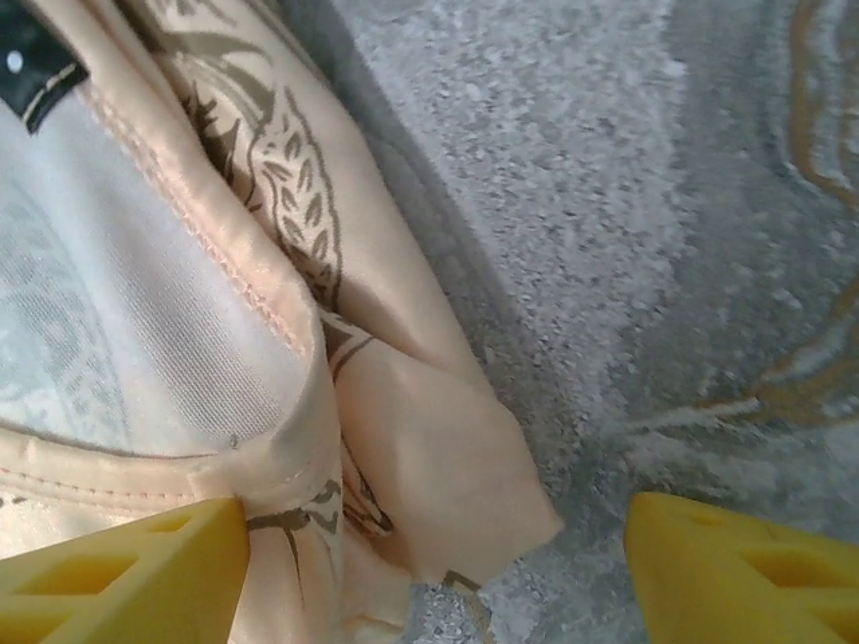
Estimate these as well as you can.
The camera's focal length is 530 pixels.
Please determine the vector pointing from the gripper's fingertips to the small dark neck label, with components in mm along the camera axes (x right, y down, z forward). (-66, -78, -7)
